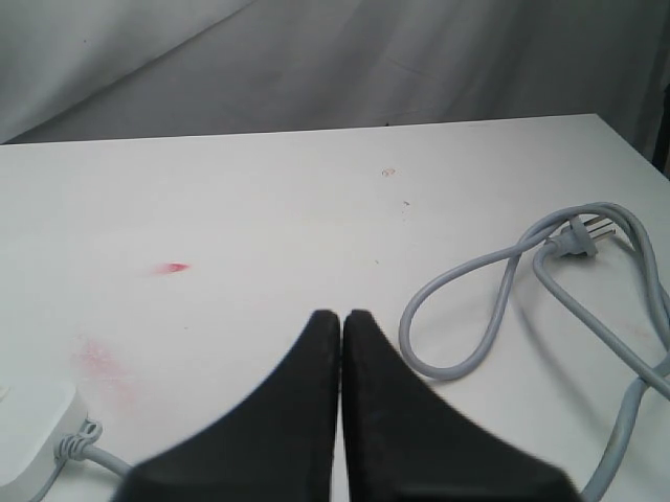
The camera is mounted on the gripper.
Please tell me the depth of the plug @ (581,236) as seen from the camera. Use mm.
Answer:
399 mm
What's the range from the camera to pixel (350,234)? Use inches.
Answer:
18.6 in
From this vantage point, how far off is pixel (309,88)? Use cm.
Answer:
93.0 cm
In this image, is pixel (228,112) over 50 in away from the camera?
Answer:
no
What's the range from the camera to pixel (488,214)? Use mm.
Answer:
486 mm
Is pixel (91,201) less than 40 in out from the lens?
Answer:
yes
